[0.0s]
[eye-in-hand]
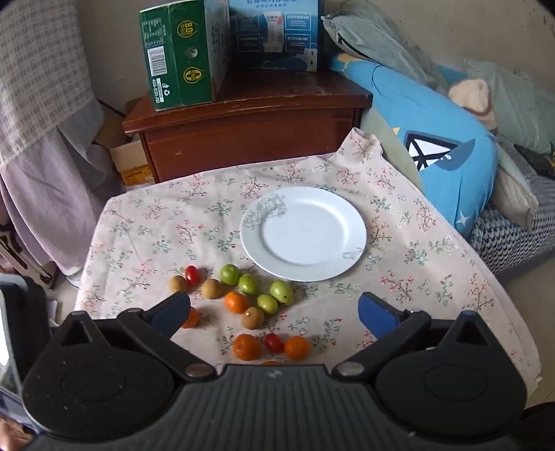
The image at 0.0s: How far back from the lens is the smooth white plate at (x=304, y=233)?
0.424 metres.
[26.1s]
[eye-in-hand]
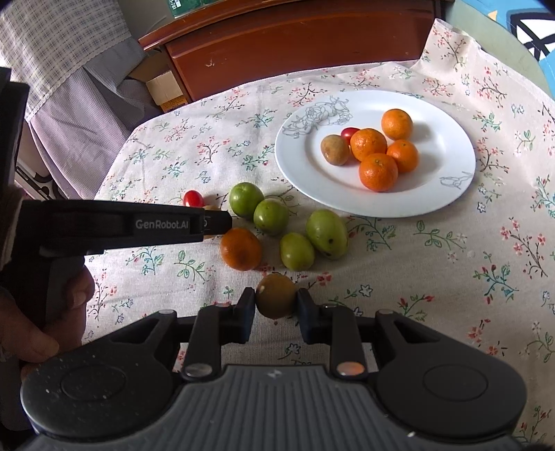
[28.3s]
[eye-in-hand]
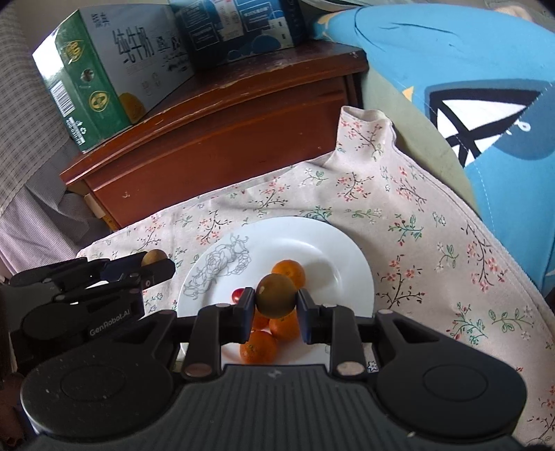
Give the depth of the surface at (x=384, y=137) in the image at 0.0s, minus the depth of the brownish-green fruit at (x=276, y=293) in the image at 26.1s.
0.307 metres.
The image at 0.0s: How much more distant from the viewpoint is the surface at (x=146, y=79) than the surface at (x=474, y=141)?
0.433 metres.
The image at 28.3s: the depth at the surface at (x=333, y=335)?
0.076 metres.
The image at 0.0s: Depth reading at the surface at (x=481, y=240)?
0.353 metres.
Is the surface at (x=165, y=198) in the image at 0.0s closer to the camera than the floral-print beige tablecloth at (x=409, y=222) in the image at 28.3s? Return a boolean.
False
